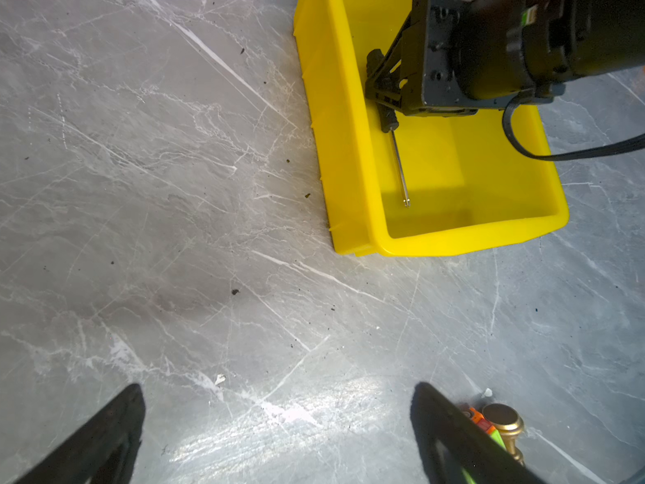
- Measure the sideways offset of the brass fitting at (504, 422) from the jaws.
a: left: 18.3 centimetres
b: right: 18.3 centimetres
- b
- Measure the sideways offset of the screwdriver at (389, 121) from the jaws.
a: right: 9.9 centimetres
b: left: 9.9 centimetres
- a
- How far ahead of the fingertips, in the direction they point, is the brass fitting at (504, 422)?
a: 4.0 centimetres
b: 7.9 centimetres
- b
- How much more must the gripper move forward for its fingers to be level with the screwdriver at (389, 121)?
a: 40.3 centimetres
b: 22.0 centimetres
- b
